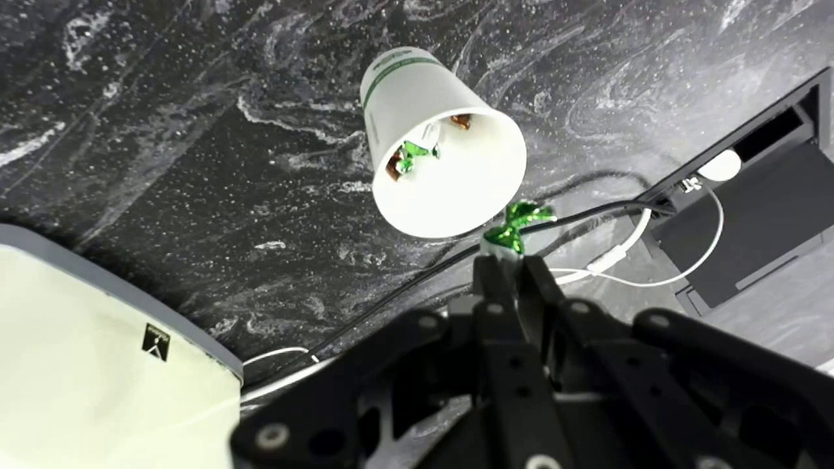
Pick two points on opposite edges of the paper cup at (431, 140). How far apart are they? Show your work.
Physical size ≈ 8.2 cm
Edge pixels: (369, 149), (519, 129)
Apparent size = sqrt((519 - 369)^2 + (149 - 129)^2) = 151 px
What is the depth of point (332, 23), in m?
0.298
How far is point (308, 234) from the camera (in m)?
0.408
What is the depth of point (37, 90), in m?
0.275
